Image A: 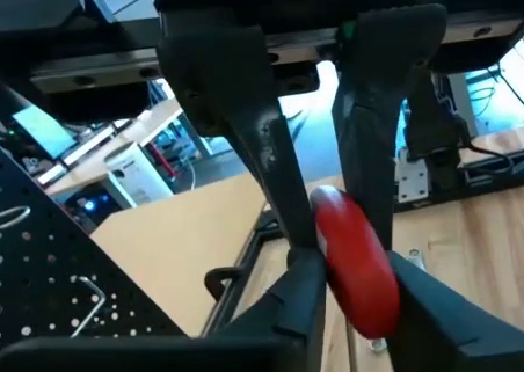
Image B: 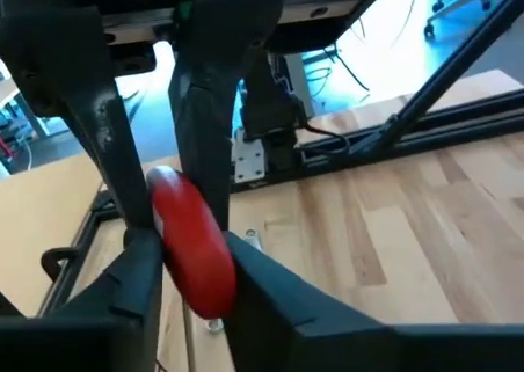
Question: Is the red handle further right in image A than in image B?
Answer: Yes.

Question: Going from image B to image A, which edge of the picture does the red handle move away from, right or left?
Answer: Left.

